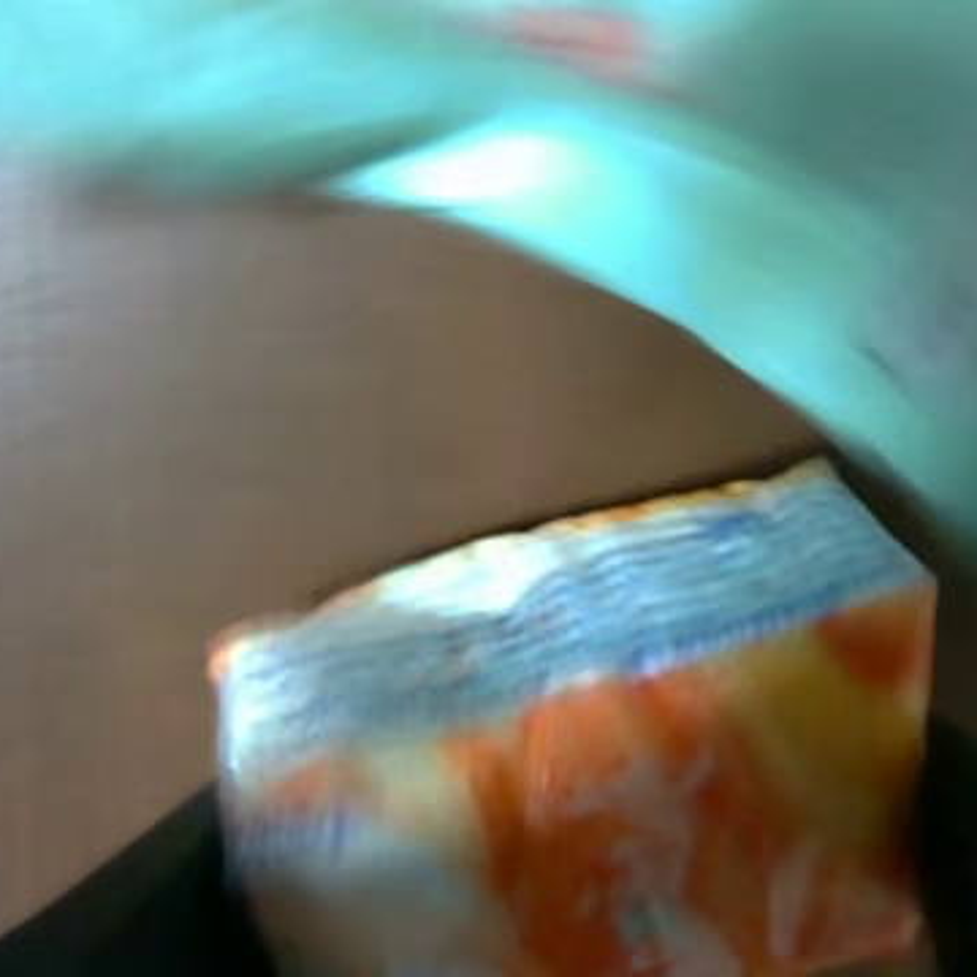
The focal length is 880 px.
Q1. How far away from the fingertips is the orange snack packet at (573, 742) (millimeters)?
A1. My estimate: 21 millimeters.

